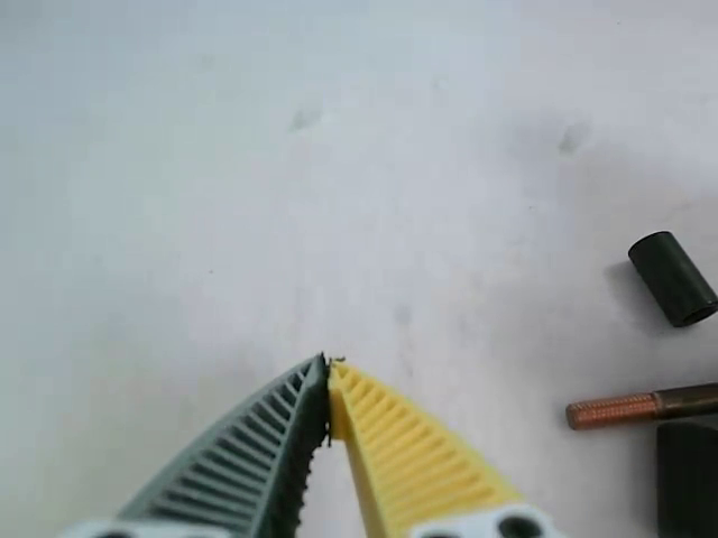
3D dist pixel (486, 114) to pixel (568, 298):
12.0 centimetres
range to pixel (265, 315):
21.5 centimetres
pixel (536, 64)–pixel (413, 323) distance:
18.7 centimetres
pixel (265, 315) / pixel (348, 309) distance:
3.6 centimetres
pixel (413, 323) depth:
20.6 centimetres
estimated depth of pixel (22, 401):
20.3 centimetres
lens-to-pixel (568, 298) distance:
20.5 centimetres
distance from camera to pixel (348, 309):
21.2 centimetres
